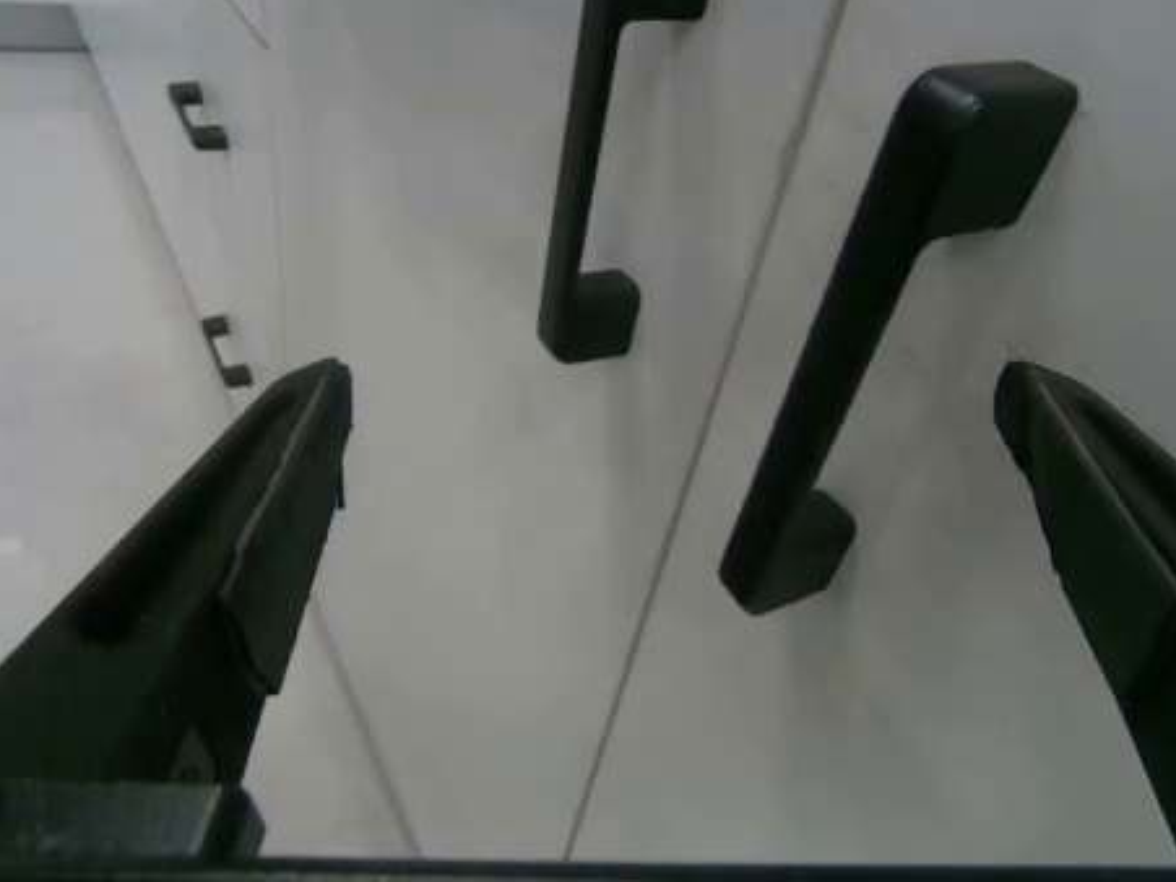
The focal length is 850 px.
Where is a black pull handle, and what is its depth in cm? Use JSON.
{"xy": [979, 118], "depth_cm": 10.9}
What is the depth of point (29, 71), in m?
1.667
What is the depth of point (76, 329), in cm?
110.5
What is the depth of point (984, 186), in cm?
11.8
